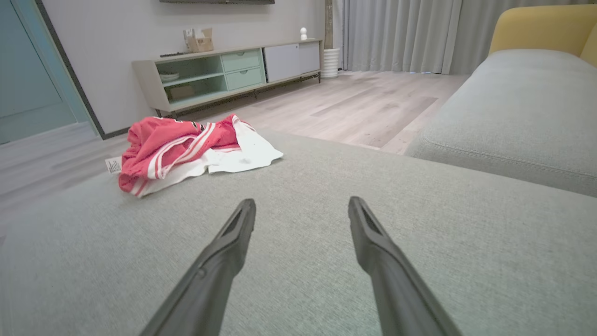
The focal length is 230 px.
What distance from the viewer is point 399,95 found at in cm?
211.0

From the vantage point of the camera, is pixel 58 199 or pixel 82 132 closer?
pixel 58 199

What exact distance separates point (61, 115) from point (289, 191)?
10.448 ft

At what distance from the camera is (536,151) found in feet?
1.315

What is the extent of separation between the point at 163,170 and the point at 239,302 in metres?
0.234

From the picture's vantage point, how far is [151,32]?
1774mm

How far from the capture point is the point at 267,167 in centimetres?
34.5

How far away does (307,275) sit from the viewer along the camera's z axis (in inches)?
7.29

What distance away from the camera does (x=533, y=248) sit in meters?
0.182

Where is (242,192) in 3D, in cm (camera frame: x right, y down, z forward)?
(-7.3, 0.7, 29.5)

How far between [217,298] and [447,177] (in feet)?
1.029

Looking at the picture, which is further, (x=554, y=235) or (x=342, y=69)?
(x=342, y=69)

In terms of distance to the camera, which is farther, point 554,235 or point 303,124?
point 303,124

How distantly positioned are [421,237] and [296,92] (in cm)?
263.7

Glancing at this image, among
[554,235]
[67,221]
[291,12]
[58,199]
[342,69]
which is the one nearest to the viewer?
[554,235]

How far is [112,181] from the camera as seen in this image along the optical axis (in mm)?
374

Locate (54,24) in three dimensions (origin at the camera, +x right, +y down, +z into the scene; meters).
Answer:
(-1.573, -1.044, 1.359)

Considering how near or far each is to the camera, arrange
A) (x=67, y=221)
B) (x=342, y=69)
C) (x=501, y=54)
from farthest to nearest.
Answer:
(x=342, y=69) > (x=501, y=54) > (x=67, y=221)

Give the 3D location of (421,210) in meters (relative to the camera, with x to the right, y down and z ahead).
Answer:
(0.125, 0.024, 0.233)

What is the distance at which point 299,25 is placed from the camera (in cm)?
283.2

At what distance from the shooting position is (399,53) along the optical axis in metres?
3.114

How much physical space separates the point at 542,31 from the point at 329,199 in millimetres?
2671

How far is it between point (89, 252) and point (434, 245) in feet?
1.156
